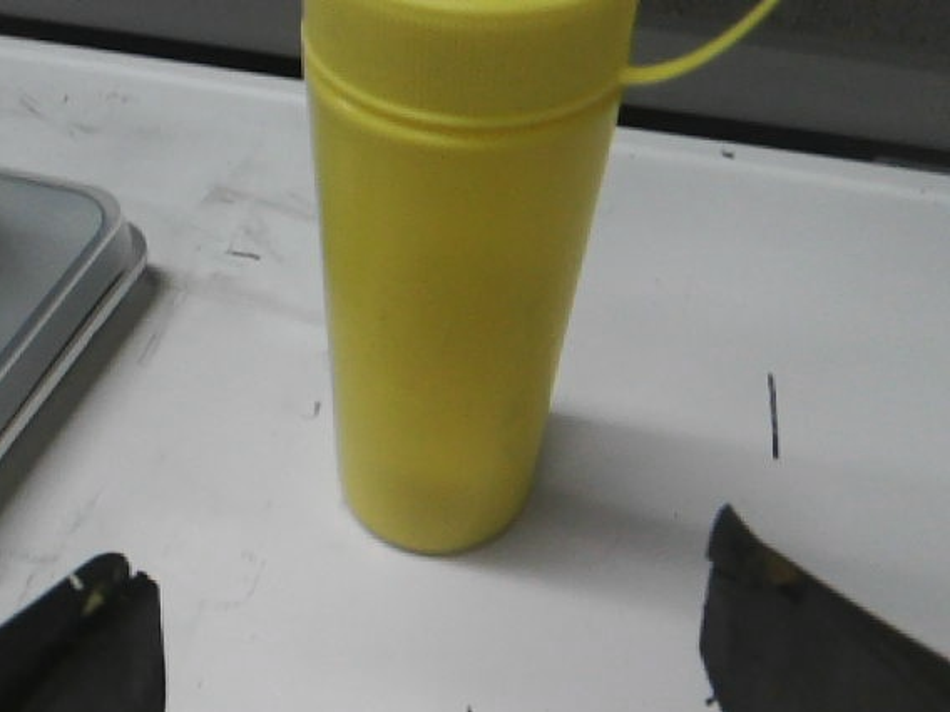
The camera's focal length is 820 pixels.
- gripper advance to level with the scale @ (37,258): 18 cm
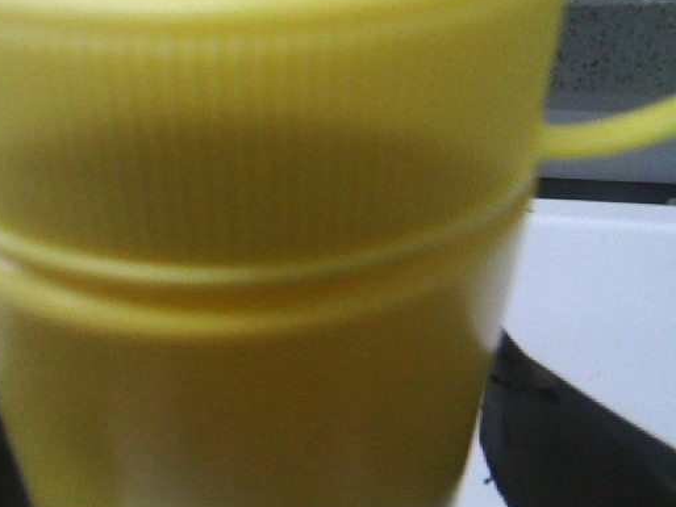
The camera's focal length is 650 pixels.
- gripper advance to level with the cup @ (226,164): 2 cm
